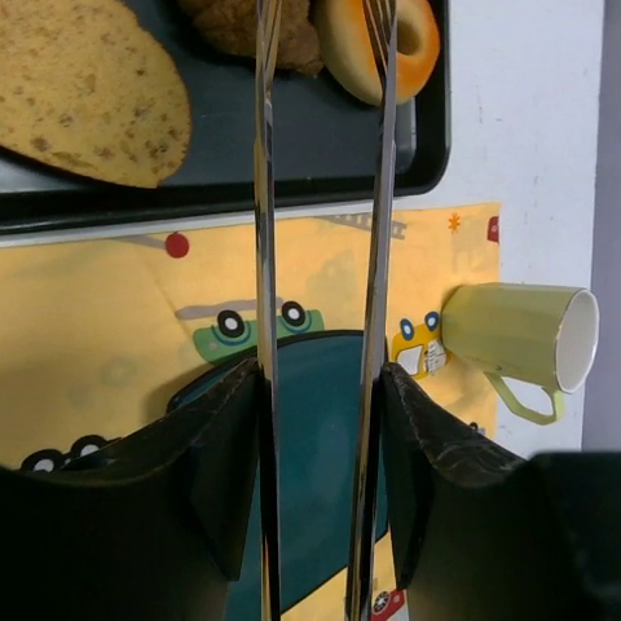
Which is closer to the gripper's fingertips, the bread at (60, 80) or the donut at (414, 22)? Use a full sentence.

Considering the bread at (60, 80) and the donut at (414, 22), the one nearest the gripper tips turns out to be the bread.

